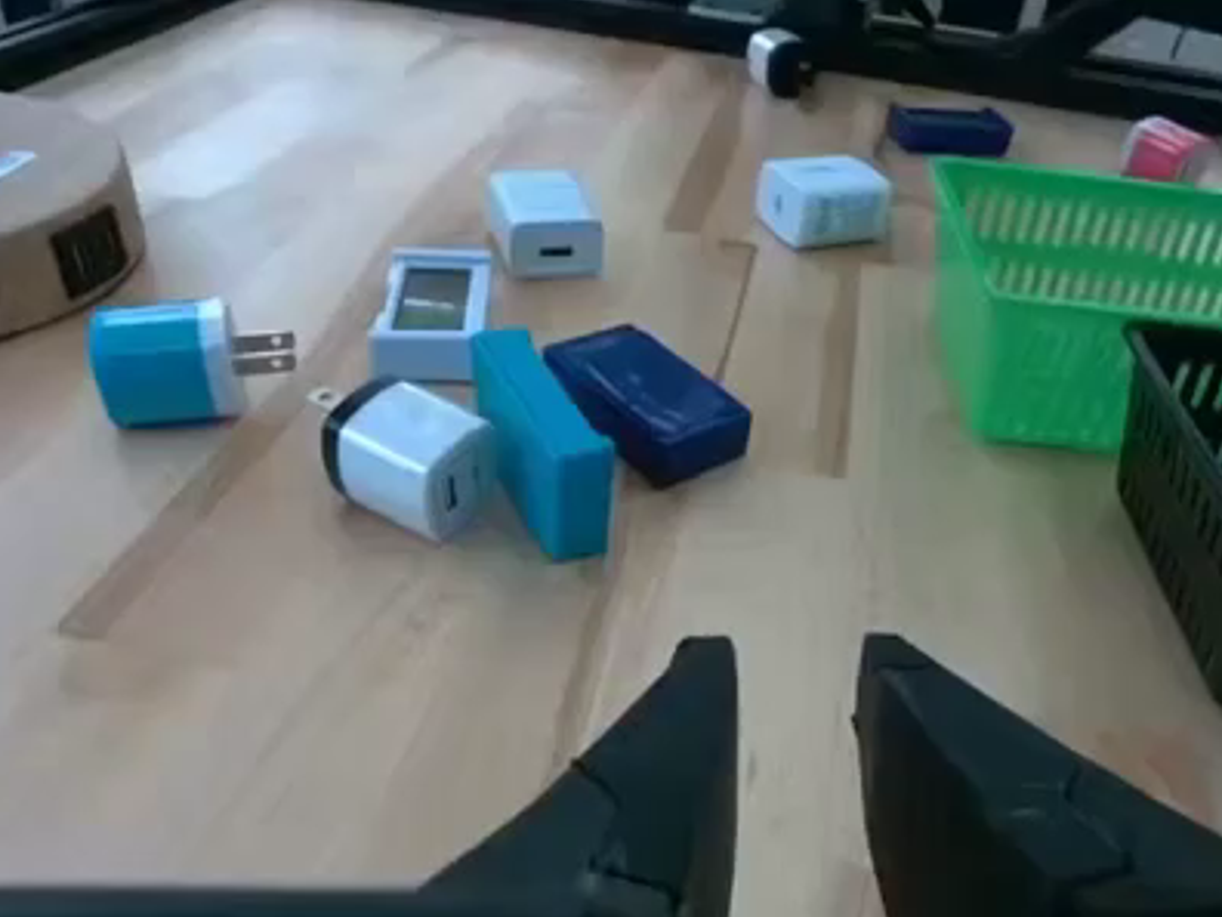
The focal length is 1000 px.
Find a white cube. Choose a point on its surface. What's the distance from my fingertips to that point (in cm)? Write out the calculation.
Where the fingertips would meet: pixel (802, 675), depth: about 11.0 cm
White cube: pixel (819, 196), depth: about 40.9 cm
Ahead = object depth - fingertip depth = 40.9 - 11.0 = 29.9 cm
Right of the fingertips: about 3.5 cm
Down from the fingertips: about -14.4 cm
Total distance = sqrt(ahead^2 + right^2 + down^2) = sqrt(29.9^2 + 3.5^2 + (-14.4)^2) = 33.4 cm
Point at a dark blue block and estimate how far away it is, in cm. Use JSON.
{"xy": [649, 399], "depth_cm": 29.2}
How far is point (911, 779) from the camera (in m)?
0.084
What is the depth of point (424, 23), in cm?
62.0
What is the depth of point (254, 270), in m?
0.359
